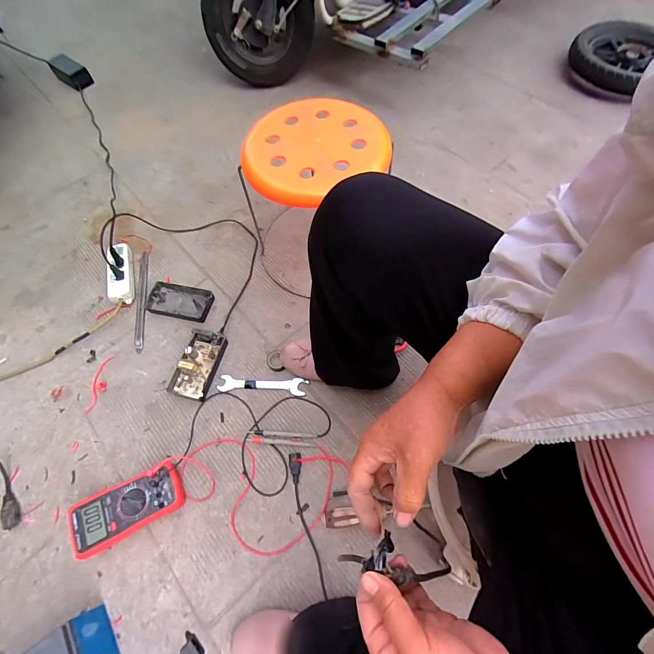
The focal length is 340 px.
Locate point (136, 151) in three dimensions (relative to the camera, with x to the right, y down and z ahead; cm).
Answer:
(-59.9, -55.2, 106.3)

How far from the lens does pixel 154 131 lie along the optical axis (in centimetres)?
109.9

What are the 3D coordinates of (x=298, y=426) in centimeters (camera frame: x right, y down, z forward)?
(-5.8, 20.3, 69.3)

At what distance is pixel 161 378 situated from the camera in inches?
29.82

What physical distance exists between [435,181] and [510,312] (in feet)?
2.572

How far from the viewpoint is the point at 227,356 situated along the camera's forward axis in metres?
0.770

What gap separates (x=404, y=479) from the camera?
268 millimetres

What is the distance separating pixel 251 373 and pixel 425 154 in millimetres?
817

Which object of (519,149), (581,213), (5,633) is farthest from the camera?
(519,149)

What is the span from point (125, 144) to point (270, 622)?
1317 millimetres

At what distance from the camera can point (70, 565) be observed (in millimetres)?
609

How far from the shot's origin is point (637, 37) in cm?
115.9

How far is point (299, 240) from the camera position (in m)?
0.887

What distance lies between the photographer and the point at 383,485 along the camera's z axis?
0.339 metres

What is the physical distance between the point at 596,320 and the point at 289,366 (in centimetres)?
56.3

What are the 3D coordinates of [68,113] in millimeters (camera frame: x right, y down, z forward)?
(-896, -740, 1169)

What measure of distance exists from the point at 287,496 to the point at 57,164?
124.4 centimetres

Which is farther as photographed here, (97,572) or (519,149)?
(519,149)

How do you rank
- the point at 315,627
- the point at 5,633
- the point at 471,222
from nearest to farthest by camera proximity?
the point at 471,222 → the point at 315,627 → the point at 5,633

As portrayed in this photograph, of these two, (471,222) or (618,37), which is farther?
(618,37)

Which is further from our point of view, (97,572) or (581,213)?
(97,572)

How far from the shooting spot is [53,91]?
1.224 metres

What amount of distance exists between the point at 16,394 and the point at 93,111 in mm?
978
